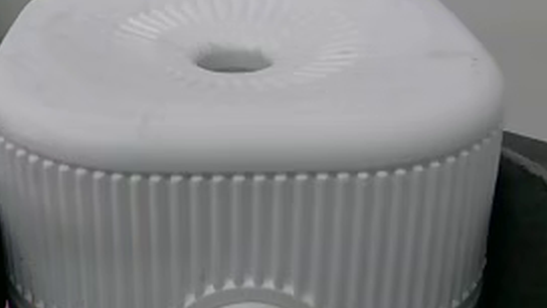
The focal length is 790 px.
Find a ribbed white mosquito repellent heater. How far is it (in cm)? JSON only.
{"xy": [248, 154], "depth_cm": 6.9}
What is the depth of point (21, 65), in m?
0.082
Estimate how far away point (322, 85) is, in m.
0.076
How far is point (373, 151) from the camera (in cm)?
6.9
